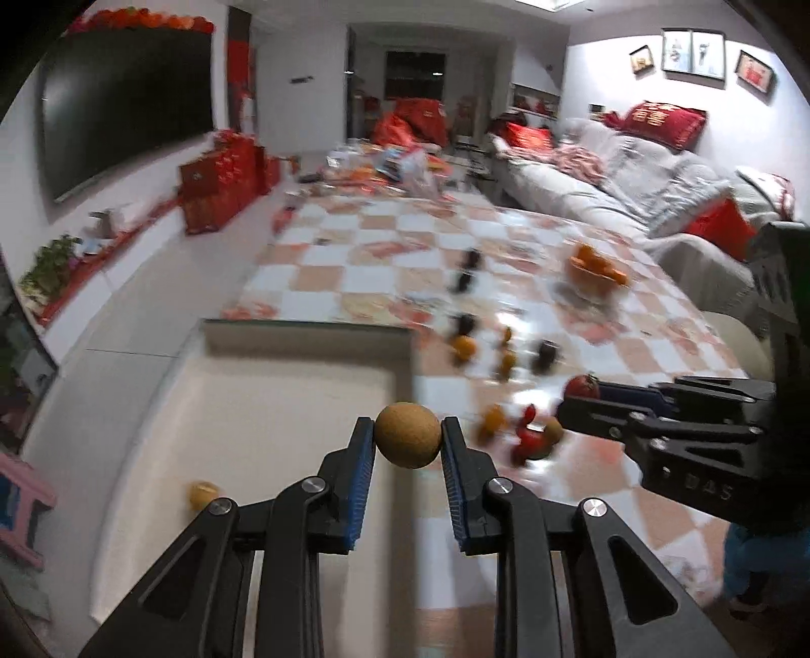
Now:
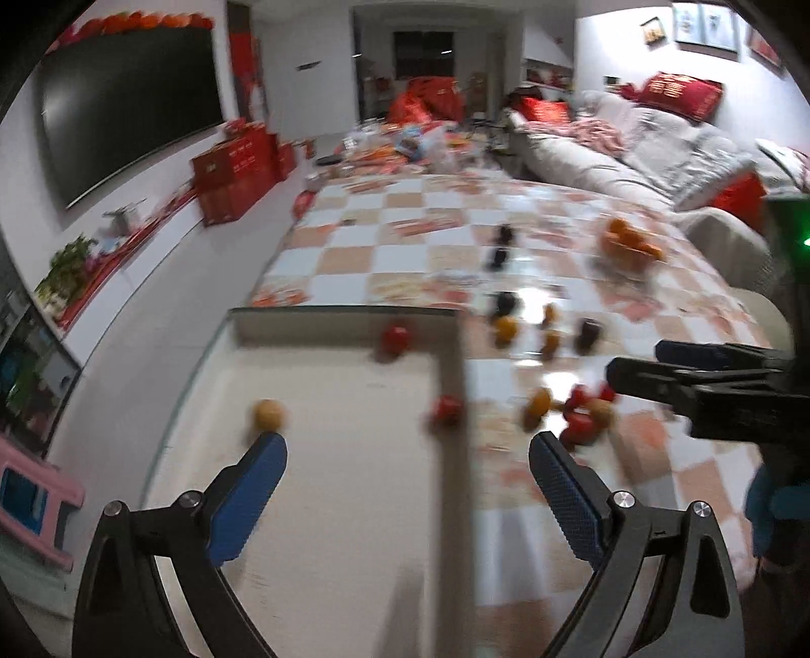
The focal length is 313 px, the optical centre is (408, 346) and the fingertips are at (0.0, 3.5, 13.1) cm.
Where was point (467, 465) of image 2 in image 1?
[414, 473]
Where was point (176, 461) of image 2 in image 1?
[145, 465]
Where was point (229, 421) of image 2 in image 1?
[196, 427]
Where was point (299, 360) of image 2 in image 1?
[264, 371]
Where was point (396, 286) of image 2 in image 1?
[362, 305]
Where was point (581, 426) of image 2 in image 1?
[533, 442]
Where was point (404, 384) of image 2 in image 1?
[361, 397]
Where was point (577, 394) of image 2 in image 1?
[530, 412]
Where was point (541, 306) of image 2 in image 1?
[501, 328]
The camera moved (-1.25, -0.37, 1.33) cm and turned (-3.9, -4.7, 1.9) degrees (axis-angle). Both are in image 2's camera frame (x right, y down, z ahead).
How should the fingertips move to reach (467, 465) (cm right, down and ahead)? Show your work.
Same point in image 1: (414, 473)
Lens distortion: too large to triangulate
Depth by eye ~ 17.4 cm
Right of the camera ~ 3.5 cm
Down from the camera ~ 7.1 cm
Offset = (right, down, depth) - fingertips = (3.5, 7.1, 17.4) - (0.0, 3.5, 13.1) = (3.5, 3.6, 4.3) cm
Would closing now pinch that exact spot? no
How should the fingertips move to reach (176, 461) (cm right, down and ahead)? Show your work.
Same point in image 1: (145, 465)
Lens distortion: too large to triangulate
Depth by eye ~ 16.9 cm
Right of the camera ~ -16.8 cm
Down from the camera ~ 8.3 cm
Offset = (right, down, depth) - fingertips = (-16.8, 8.3, 16.9) - (0.0, 3.5, 13.1) = (-16.8, 4.8, 3.8) cm
Would closing now pinch that exact spot? no
